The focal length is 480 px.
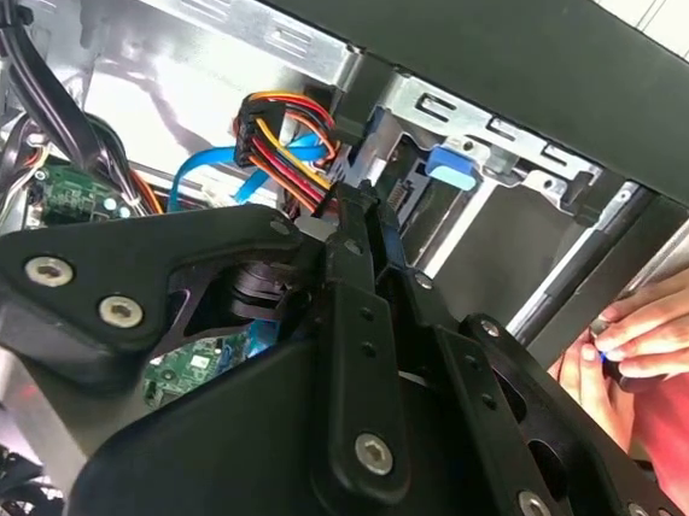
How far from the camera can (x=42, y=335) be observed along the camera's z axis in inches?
2.57

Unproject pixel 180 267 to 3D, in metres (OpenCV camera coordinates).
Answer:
(-0.030, 0.002, 0.086)

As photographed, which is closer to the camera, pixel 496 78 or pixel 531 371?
pixel 531 371

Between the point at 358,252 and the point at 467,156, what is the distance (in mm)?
60

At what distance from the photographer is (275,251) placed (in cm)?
11.1

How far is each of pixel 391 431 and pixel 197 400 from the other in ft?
0.09

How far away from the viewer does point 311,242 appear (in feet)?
0.41

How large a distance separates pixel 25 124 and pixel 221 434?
206mm

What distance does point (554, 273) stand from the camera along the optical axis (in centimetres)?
18.7

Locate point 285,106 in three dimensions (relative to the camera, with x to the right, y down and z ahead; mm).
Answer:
(-21, -55, 170)

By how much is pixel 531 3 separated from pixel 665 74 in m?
0.05

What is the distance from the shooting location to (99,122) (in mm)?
228

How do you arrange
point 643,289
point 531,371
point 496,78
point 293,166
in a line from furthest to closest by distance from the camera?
point 643,289 > point 293,166 > point 496,78 > point 531,371

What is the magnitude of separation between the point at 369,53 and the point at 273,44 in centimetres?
2.6

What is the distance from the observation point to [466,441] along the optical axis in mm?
79

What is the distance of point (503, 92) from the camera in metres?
0.14

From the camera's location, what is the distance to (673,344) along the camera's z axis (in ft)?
1.28

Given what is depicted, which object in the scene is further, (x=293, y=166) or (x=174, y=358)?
(x=174, y=358)

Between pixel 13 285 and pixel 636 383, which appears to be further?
pixel 636 383

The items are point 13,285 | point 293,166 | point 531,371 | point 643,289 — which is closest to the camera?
point 13,285

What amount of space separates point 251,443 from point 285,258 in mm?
55

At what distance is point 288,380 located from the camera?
3.15 inches

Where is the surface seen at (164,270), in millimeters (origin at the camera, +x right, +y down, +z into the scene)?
(-31, 2, 83)
